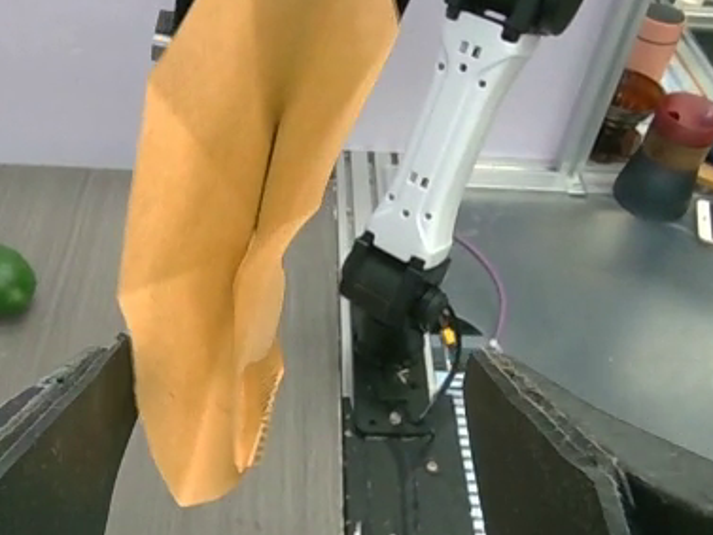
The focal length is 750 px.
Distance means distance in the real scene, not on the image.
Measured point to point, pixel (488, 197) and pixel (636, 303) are 213 mm apart.
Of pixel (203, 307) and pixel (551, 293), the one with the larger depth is pixel (551, 293).
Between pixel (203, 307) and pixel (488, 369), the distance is 59 mm.
